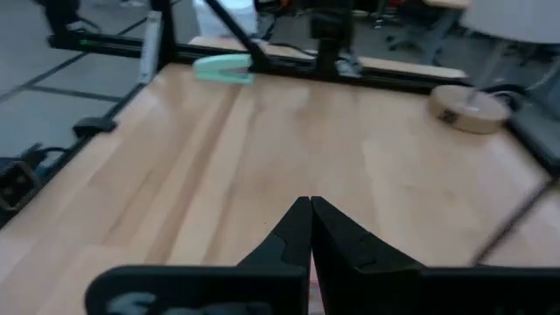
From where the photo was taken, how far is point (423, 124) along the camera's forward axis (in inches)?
21.11

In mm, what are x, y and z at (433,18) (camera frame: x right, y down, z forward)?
(1503, -1392, 2784)

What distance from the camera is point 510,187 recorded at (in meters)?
0.422

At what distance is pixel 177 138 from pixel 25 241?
0.215 m

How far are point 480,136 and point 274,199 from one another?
1.390 ft

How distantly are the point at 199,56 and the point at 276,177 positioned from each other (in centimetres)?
39.5

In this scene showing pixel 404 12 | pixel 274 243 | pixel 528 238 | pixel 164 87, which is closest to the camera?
pixel 274 243

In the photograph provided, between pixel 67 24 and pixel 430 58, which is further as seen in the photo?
pixel 430 58

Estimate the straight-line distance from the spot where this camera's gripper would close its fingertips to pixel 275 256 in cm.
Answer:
4.9

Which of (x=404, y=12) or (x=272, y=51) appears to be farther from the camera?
(x=404, y=12)

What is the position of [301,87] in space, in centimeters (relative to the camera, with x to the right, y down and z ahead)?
(4.3, -15.5, 60.7)

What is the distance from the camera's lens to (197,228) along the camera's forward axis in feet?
1.049

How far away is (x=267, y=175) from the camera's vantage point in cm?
39.6

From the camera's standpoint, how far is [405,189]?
1.311 ft

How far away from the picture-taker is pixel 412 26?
3035mm

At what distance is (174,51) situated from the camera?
62.9cm

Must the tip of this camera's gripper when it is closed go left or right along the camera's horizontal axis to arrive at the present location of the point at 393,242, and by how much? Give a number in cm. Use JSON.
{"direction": "right", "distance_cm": 12.0}

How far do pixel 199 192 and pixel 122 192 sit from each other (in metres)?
0.093

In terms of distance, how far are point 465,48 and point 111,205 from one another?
4.207 meters

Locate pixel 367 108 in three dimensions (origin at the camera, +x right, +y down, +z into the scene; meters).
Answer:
(0.170, -0.100, 0.564)

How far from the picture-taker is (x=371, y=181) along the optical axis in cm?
40.6

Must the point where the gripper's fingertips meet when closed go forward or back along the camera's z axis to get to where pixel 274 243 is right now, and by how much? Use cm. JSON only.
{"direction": "back", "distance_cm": 4.1}

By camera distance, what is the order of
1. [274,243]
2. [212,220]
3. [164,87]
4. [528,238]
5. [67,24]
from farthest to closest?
[67,24] > [164,87] > [528,238] > [212,220] > [274,243]

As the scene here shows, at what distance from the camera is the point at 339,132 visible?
491 mm

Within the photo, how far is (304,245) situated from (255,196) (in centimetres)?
30.0

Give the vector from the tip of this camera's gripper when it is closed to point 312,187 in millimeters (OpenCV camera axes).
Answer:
(32, 20, 277)

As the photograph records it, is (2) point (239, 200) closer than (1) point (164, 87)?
Yes
